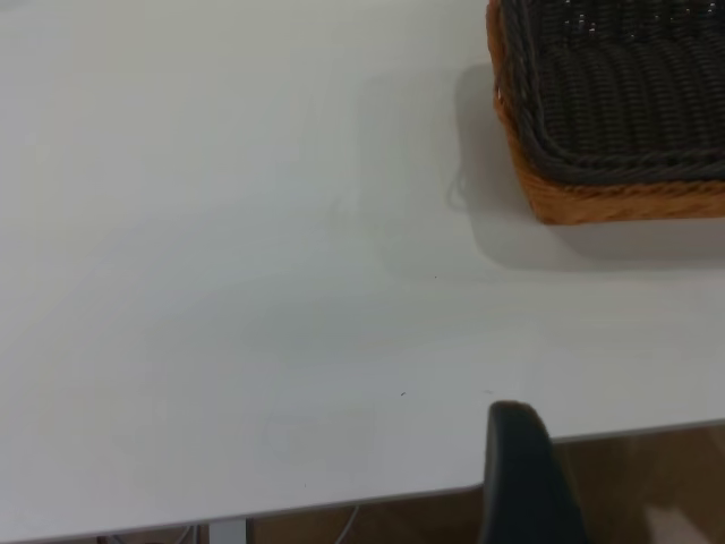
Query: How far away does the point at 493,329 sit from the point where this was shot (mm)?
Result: 509 mm
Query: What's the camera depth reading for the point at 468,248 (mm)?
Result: 538 mm
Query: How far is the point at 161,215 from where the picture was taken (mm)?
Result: 541 mm
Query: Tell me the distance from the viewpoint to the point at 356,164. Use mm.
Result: 568 mm
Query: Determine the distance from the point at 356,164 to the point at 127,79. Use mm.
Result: 212 mm
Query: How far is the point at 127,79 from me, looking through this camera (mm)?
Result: 598 mm
